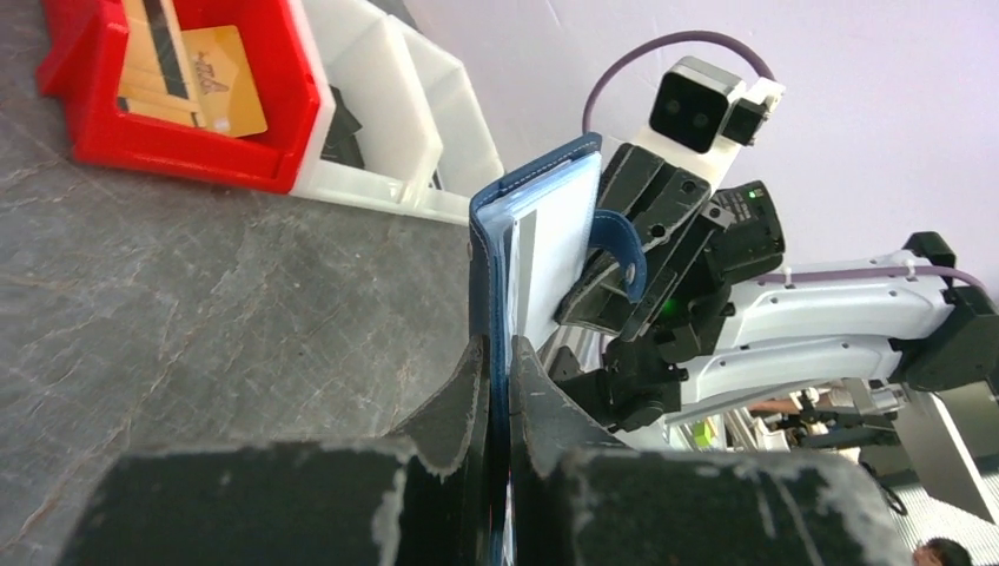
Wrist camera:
- Distance from the jaw tips to the red tray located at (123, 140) along the approach axis?
- ~13.8 centimetres.
- Which way is the red tray, left or right of the gripper jaws?
- Left.
